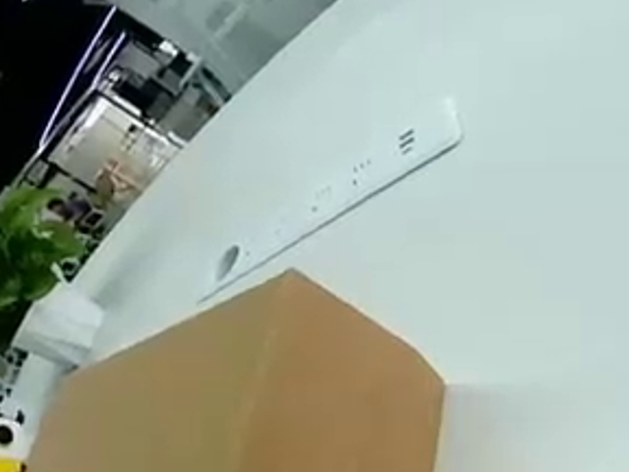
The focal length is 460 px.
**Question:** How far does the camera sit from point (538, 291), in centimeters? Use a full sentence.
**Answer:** Along the camera's viewing axis, point (538, 291) is 19 cm out.

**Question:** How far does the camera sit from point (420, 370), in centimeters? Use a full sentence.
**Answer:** Along the camera's viewing axis, point (420, 370) is 18 cm out.

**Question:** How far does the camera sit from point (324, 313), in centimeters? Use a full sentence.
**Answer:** Along the camera's viewing axis, point (324, 313) is 15 cm out.

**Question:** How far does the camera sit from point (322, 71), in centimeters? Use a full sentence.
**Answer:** Along the camera's viewing axis, point (322, 71) is 58 cm out.

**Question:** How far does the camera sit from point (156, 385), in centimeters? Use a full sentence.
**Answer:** Along the camera's viewing axis, point (156, 385) is 17 cm out.

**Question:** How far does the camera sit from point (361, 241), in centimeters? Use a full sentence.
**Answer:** Along the camera's viewing axis, point (361, 241) is 31 cm out.

